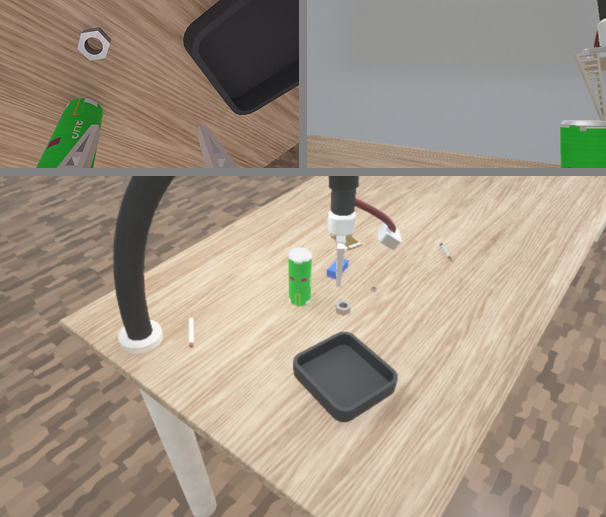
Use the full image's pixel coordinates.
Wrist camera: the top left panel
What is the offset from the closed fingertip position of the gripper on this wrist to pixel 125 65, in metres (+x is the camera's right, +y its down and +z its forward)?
(-0.031, -0.054, 0.119)

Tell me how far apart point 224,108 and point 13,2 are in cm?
31.1

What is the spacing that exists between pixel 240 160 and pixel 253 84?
0.627ft

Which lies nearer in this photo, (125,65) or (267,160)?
(125,65)

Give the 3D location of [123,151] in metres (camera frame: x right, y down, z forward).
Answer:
(-0.047, 0.122, 0.316)

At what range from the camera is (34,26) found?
0.197 m

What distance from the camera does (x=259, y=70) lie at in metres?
0.256

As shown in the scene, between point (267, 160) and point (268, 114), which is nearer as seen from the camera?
point (268, 114)

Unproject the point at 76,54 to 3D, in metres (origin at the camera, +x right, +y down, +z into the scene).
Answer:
(-0.090, -0.037, 0.218)

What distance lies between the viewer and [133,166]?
339mm

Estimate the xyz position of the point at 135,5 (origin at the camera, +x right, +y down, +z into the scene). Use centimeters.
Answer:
(-1.5, -8.8, 19.8)

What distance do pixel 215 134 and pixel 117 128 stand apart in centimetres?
17.7

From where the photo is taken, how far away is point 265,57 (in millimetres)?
246

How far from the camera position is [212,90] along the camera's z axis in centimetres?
26.8

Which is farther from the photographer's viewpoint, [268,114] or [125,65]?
[268,114]

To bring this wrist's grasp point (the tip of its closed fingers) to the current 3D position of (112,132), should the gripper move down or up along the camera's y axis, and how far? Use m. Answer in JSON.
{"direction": "down", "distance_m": 0.051}

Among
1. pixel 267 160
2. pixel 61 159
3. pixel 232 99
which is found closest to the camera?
pixel 61 159

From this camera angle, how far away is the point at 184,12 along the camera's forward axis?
0.677 ft

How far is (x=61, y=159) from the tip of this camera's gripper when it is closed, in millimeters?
101

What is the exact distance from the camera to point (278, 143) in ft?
1.157

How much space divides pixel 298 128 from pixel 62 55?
42.6cm

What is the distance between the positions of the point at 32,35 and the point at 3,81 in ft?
0.258

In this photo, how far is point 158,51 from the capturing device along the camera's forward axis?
22.8 centimetres

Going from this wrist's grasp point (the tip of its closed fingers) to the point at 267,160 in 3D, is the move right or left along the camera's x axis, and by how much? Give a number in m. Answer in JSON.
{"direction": "right", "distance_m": 0.254}

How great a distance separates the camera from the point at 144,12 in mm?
202

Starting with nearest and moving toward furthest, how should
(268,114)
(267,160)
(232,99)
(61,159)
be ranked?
(61,159) → (232,99) → (268,114) → (267,160)

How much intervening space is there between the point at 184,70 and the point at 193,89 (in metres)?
0.035
